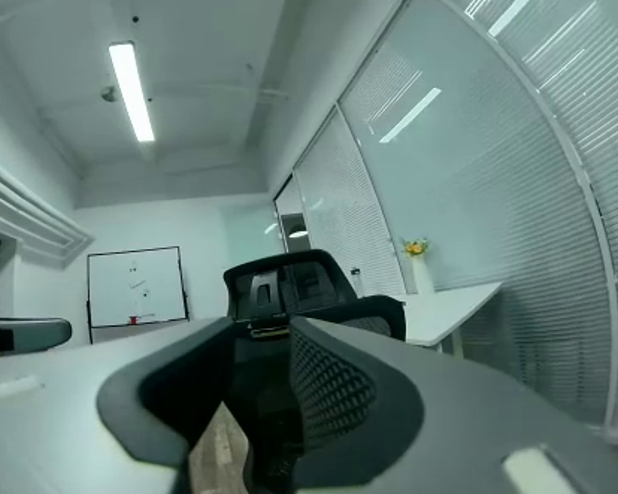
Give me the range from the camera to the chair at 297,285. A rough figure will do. 55 centimetres
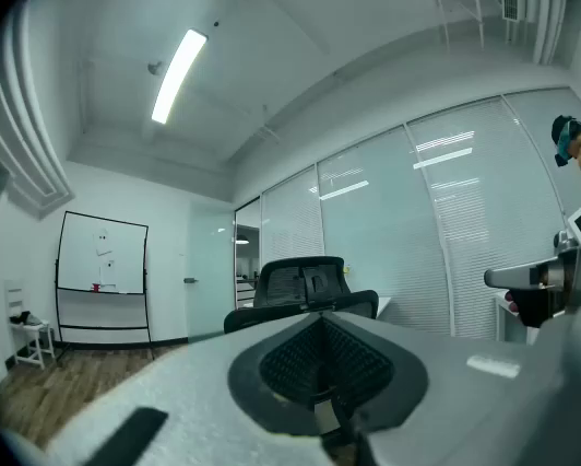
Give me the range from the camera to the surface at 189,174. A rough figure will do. 277 centimetres
